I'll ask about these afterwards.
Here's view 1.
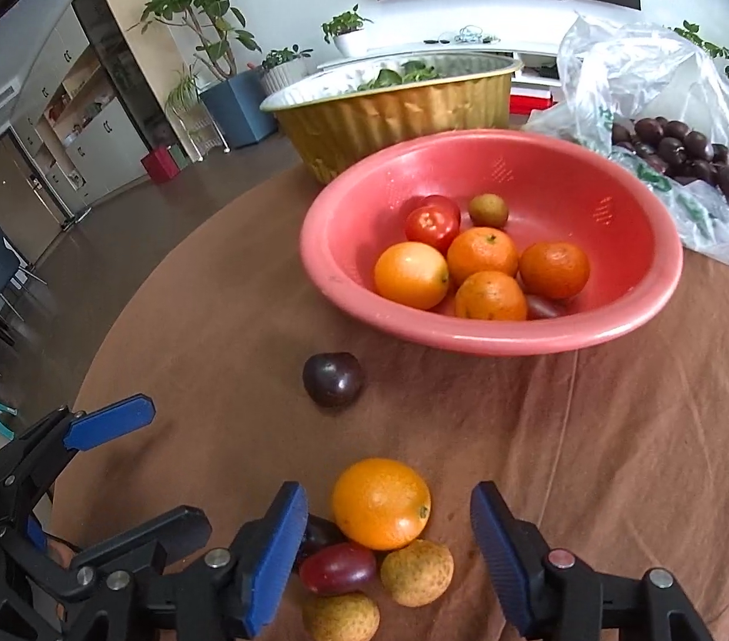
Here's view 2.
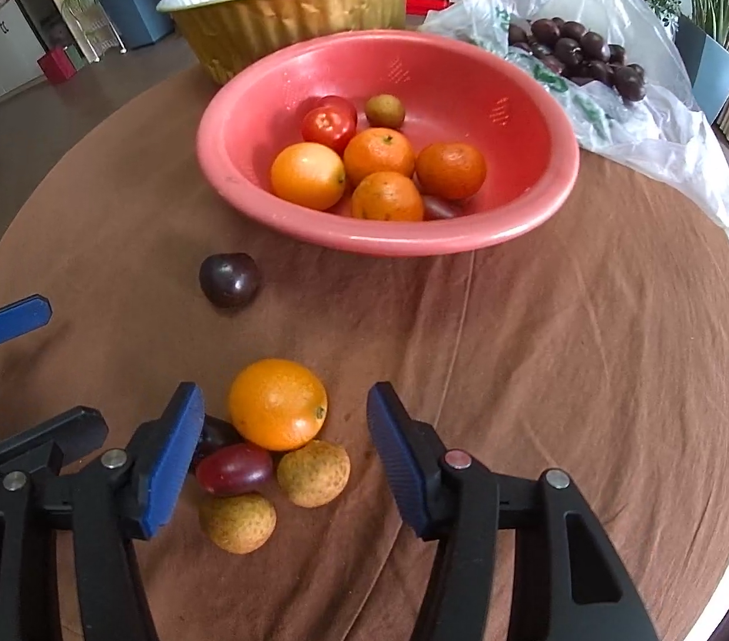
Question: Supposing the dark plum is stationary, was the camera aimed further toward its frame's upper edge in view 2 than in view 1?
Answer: No

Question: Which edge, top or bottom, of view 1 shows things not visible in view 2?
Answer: Top

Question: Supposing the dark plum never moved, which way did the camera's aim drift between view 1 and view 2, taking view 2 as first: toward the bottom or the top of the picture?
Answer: The top

